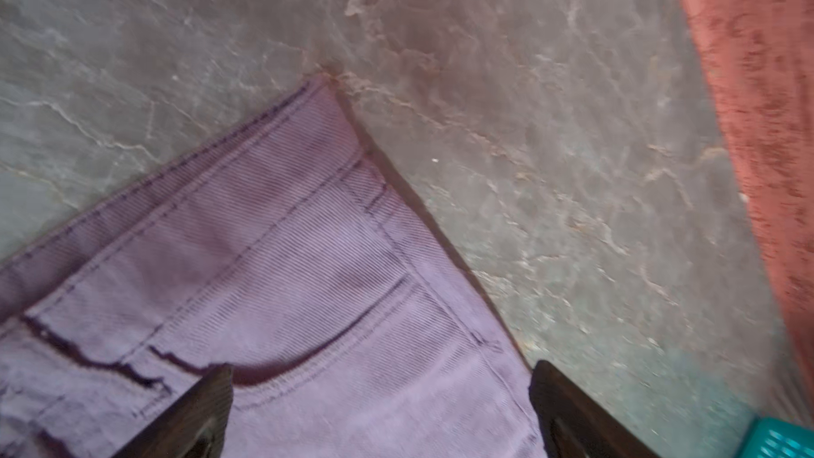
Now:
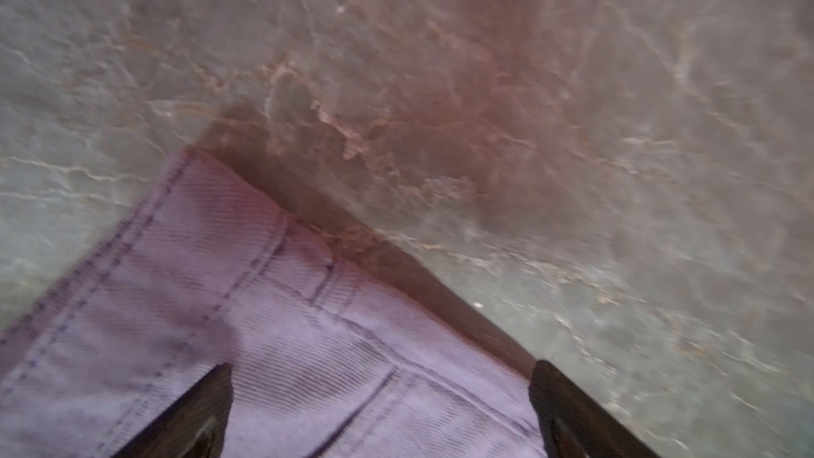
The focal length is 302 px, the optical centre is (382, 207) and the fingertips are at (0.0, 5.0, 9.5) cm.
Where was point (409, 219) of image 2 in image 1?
[389, 77]
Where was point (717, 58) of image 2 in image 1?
[591, 14]
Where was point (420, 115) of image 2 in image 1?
out of view
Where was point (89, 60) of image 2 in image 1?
out of view
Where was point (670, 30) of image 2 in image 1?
out of view
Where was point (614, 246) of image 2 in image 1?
[528, 134]
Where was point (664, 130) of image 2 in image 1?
[560, 55]
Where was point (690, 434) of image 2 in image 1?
[572, 294]
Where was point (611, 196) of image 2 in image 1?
[527, 95]
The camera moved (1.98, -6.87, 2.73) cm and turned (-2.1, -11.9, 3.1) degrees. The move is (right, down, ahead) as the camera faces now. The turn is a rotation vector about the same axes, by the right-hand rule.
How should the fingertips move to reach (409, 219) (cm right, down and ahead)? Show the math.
Match in image 1: (389, 77)
Lens distortion: small
Corrected for the turn = (389, 77) rotated by (2.1, 11.9, -3.1) degrees = (446, 58)
Parallax in y = 58 - 219 = -161 px
Pixels from centre = 58 - 207 = -149 px
Depth = (focal length · move down - pixels from centre · move ahead) / parallax = (302 · (-6.87) - (-149) · 2.73) / (-161) = (-2074.74 - (-406.77)) / (-161) = -1667.97 / (-161) = 10.4 cm
Right of the camera = (x - centre x) · depth / focal length = (409 - 382) · 10.4 / 302 = 0.9 cm
Down from the camera = (y - centre y) · depth / focal length = (219 - 207) · 10.4 / 302 = 0.4 cm
From the fingertips = (right, down, depth) - fingertips = (0.9, 0.4, 10.4) - (0.0, 5.0, 9.5) = (0.9, -4.6, 0.9) cm
Between the fingers? no
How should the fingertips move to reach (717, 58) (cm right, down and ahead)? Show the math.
Match in image 1: (591, 14)
Lens distortion: small
Corrected for the turn = (591, 14) rotated by (2.1, 11.9, -3.1) degrees = (695, -58)
Parallax in y = -58 - 58 = -116 px
Pixels from centre = -58 - 207 = -265 px
Depth = (focal length · move down - pixels from centre · move ahead) / parallax = (302 · (-6.87) - (-265) · 2.73) / (-116) = (-2074.74 - (-723.45)) / (-116) = -1351.29 / (-116) = 11.6 cm
Right of the camera ≈ 12.9 cm
Down from the camera ≈ -5.4 cm
From the fingertips = (right, down, depth) - fingertips = (12.9, -5.4, 11.6) - (0.0, 5.0, 9.5) = (12.9, -10.4, 2.1) cm
Between the fingers? no
